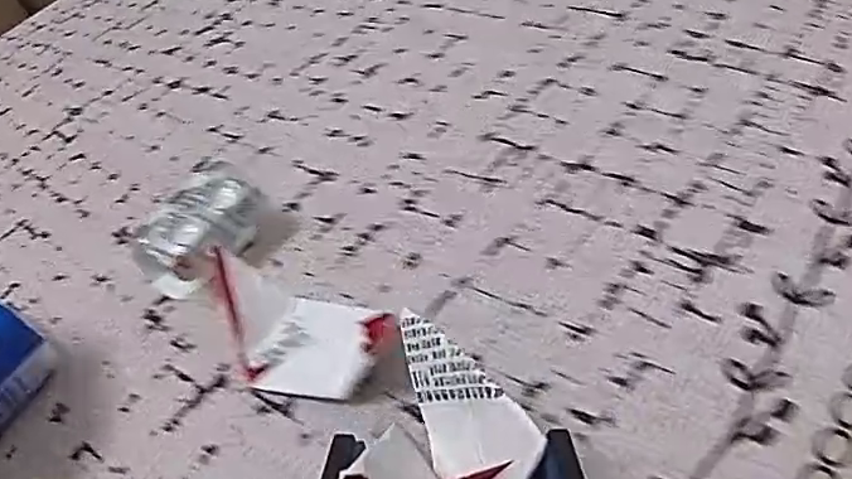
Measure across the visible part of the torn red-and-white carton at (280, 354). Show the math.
Real size ≈ 2.9 cm
Edges: (266, 390), (302, 299)
Size in pixels = sqrt((302 - 266)^2 + (390 - 299)^2) = 98 px
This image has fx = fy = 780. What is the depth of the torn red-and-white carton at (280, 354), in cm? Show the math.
Distance from the camera = focal length * real size / size in pixels = 780 * 2.9 / 98 = 23.1 cm
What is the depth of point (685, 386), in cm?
19.3
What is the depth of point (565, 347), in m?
0.211
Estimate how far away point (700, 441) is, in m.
0.181
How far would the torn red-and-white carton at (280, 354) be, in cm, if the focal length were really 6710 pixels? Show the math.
Distance from the camera = focal length * real size / size in pixels = 6710 * 2.9 / 98 = 198.6 cm
